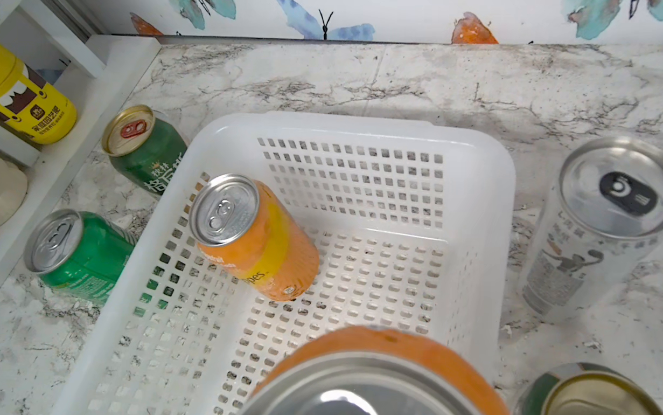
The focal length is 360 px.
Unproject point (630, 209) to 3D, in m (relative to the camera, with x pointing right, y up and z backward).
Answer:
(0.140, -0.001, -0.157)

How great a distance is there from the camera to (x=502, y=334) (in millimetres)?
274

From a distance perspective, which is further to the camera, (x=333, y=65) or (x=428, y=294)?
(x=333, y=65)

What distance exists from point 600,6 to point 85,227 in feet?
1.690

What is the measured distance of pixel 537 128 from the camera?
35.1cm

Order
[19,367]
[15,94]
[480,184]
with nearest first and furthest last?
[480,184]
[19,367]
[15,94]

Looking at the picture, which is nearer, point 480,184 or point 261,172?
point 480,184

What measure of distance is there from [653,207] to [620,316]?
5.79 inches

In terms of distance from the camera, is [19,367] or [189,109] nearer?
[19,367]

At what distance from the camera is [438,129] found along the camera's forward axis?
259 millimetres

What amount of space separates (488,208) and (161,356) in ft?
0.870

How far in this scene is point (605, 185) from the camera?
165mm

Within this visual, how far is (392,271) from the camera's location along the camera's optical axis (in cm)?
32.3

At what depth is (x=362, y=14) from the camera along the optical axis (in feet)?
1.573

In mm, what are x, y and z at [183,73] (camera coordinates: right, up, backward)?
(-213, 179, -570)

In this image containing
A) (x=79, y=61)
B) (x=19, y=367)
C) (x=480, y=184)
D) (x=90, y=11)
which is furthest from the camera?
(x=90, y=11)

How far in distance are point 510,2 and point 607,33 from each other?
106mm

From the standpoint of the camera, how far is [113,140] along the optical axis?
350mm

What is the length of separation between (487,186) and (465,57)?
0.240 metres

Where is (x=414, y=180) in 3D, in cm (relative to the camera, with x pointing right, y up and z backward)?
(6.8, 2.0, -28.8)

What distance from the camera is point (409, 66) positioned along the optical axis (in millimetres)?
440

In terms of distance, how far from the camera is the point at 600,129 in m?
0.330

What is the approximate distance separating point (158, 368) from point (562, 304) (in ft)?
0.986
